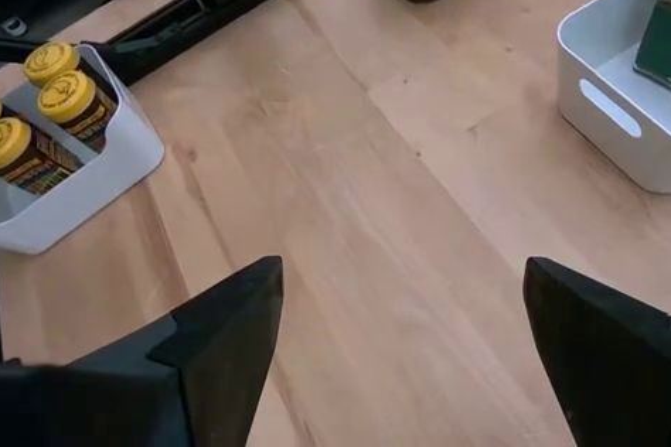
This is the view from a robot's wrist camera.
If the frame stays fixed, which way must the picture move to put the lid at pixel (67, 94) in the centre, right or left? right
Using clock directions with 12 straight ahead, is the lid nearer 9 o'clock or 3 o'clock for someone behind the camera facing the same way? 9 o'clock
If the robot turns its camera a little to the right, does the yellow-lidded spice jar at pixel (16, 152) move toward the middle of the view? no
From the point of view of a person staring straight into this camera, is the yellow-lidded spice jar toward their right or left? right
